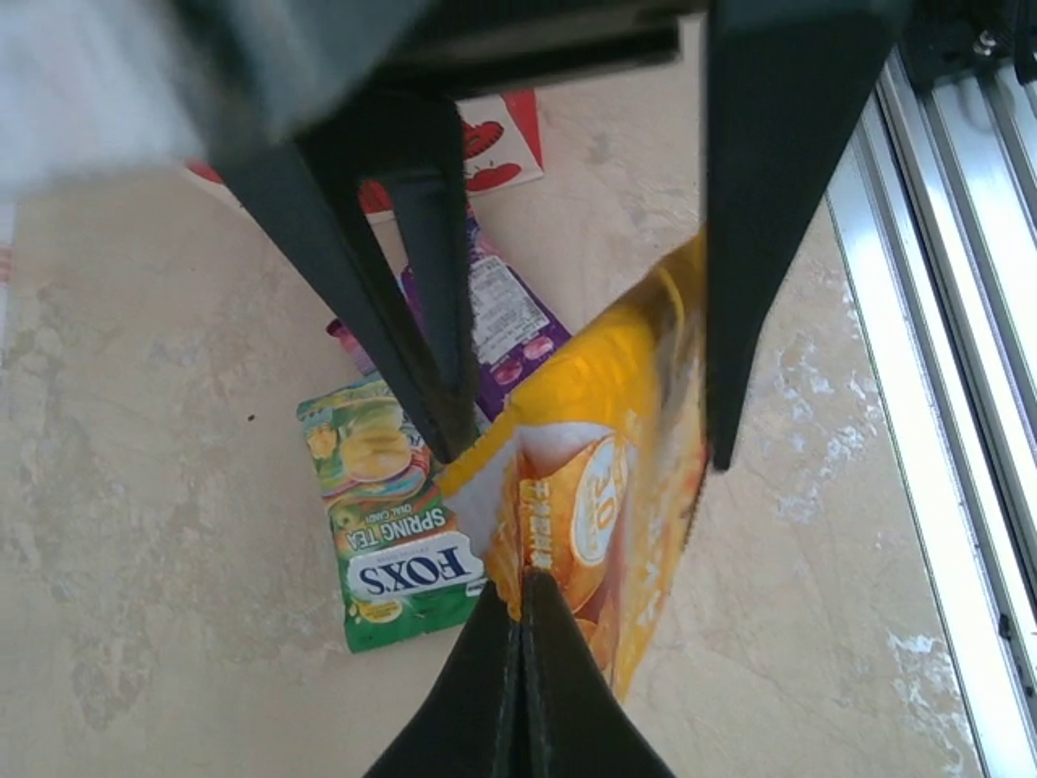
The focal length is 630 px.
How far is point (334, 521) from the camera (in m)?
0.395
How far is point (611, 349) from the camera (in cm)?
10.4
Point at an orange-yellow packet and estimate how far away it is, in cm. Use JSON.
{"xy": [577, 487], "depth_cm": 9.2}
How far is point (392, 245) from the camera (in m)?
0.453
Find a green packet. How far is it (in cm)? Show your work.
Pixel: (412, 579)
Endpoints: (366, 382), (421, 632)
Size in pixels = sqrt((421 - 366)^2 + (632 - 382)^2) = 256 px
Physical size ≈ 15.6 cm
Depth = focal length * physical size / size in pixels = 630 * 15.6 / 256 = 38.4 cm
